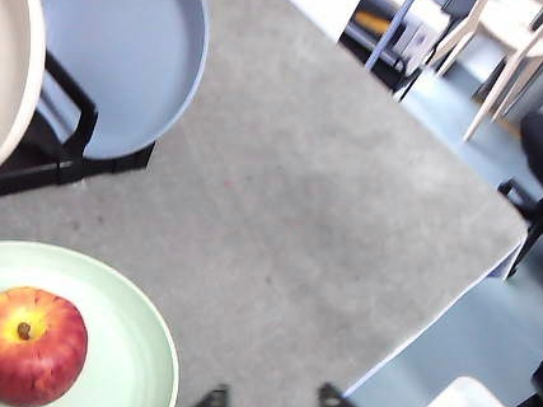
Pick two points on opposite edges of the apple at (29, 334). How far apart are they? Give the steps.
Physical span ~ 7.1 cm
Edges: (12, 405), (40, 290)
Span in pixels = sqrt((40 - 12)**2 + (405 - 290)**2) = 118 px
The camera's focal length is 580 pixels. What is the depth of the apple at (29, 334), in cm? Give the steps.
Depth = focal length * physical span / span in pixels = 580 * 7.1 / 118 = 34.9 cm
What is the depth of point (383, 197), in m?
0.743
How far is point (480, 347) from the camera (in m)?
1.939
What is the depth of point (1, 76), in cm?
40.7
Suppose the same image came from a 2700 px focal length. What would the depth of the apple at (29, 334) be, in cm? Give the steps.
Depth = focal length * physical span / span in pixels = 2700 * 7.1 / 118 = 162.5 cm
